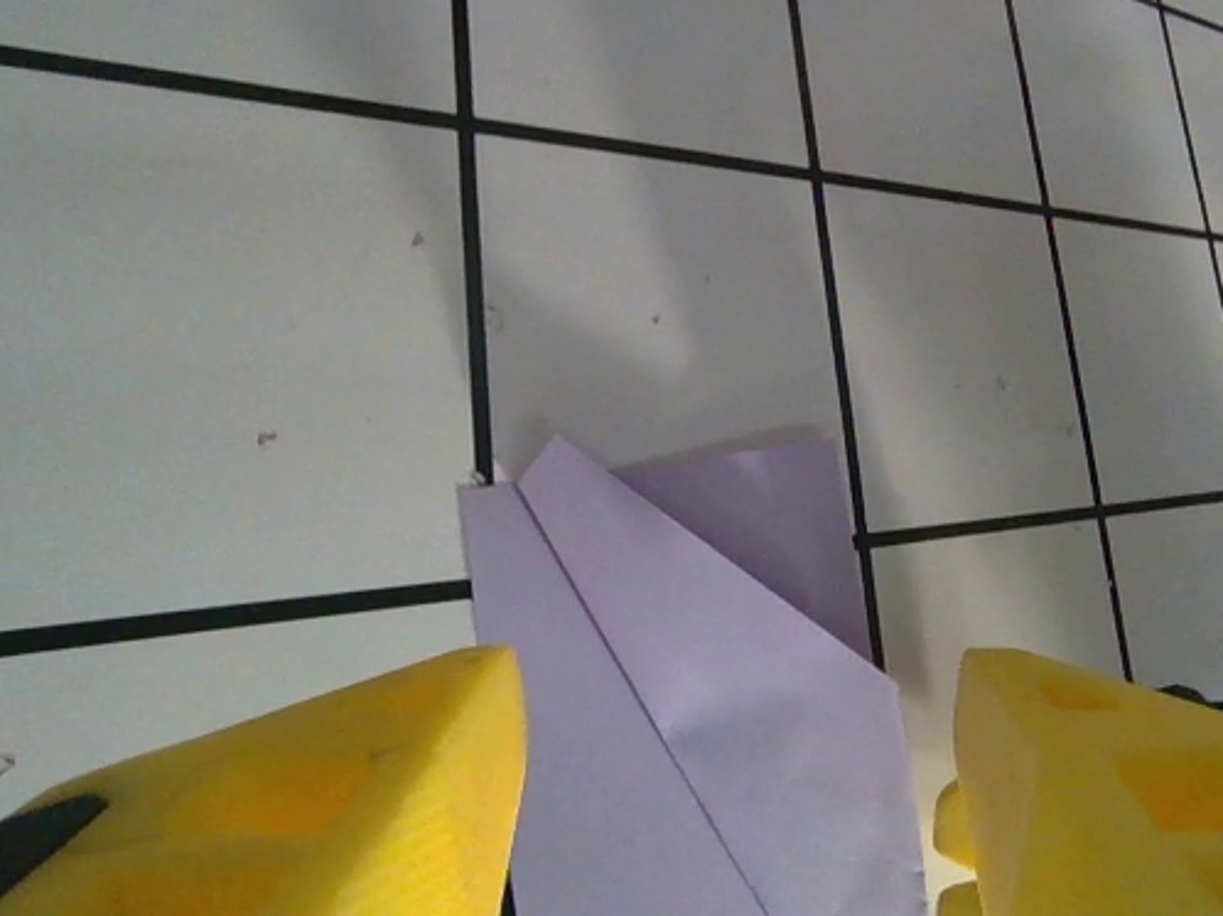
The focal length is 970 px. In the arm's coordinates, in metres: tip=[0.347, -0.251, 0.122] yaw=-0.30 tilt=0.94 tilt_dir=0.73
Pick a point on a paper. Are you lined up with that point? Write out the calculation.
Paper: at (718, 777)
Spot straight below the gripper: (392, 669)
Gap right in the image ≈ 0.074 m
Gap up in the image ≈ -0.023 m
Image right, in the arm's axes = (cos(yaw), sin(yaw)) = (cos(-0.30), sin(-0.30)) = (0.955, -0.296)
Image up, in the arm's axes = (-sin(yaw), cos(yaw)) = (0.296, 0.955)
Move = gap right × image right + gap up × image up = 0.074 × (0.955, -0.296) + (-0.023) × (0.296, 0.955) = (0.064, -0.044) m
Goal = tip + move = (0.347, -0.251) + (0.064, -0.044) = (0.411, -0.295) m
Length of the move = √(0.064² + (-0.044)²) = 0.078 m
Lined up (within 0.02 m)? 0.078 ≥ 0.02, so no
